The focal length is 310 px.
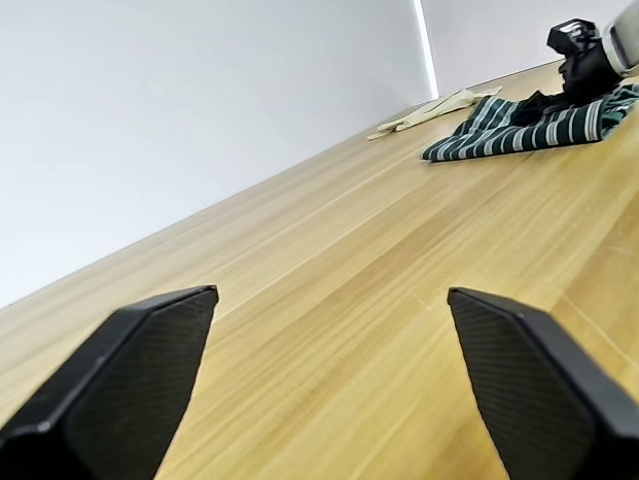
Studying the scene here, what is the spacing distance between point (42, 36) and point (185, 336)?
0.727 m

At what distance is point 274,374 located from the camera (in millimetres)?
175

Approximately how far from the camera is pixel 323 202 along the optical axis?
0.456m

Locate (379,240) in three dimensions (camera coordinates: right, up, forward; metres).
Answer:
(0.055, -0.001, 0.286)

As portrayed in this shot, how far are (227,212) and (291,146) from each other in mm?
310

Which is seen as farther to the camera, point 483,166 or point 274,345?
point 483,166

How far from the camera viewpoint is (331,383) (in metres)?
0.156

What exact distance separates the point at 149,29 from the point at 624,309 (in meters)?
0.799

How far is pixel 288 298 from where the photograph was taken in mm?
247

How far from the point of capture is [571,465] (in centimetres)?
4.7

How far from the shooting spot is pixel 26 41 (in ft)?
1.732

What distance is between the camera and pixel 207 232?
529mm

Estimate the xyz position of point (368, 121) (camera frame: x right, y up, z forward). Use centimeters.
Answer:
(14.9, 35.5, 95.4)

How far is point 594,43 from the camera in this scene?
34.2cm

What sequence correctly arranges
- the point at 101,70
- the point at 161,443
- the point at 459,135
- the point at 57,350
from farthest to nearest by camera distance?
the point at 101,70 > the point at 459,135 > the point at 57,350 > the point at 161,443

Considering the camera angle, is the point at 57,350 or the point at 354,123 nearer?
the point at 57,350

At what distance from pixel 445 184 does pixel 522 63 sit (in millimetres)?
797

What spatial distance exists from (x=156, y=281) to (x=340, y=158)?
0.436 m

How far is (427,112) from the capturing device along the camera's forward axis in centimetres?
70.4

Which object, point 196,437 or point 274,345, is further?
point 274,345

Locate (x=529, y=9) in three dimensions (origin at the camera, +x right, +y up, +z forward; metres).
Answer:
(0.538, 0.589, 0.815)

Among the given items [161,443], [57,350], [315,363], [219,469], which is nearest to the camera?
[161,443]

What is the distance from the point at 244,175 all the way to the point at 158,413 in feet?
2.447
